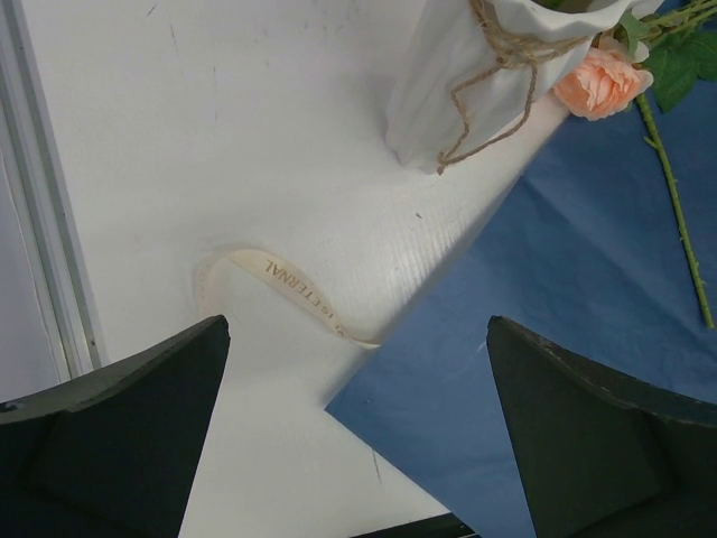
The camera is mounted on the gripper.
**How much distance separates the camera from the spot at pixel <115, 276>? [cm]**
Looks like 37.5 centimeters.

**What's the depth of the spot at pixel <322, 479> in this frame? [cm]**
It's about 39.2 centimeters away.

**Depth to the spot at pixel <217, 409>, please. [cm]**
I'd estimate 38.3 centimeters.

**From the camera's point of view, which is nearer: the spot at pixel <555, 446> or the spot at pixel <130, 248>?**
Closer: the spot at pixel <555, 446>

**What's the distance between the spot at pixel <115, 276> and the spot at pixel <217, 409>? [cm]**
That's roughly 14.5 centimeters.

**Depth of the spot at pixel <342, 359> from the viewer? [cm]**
Depth: 38.8 centimeters.

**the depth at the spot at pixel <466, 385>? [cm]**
38.7 centimeters or so.

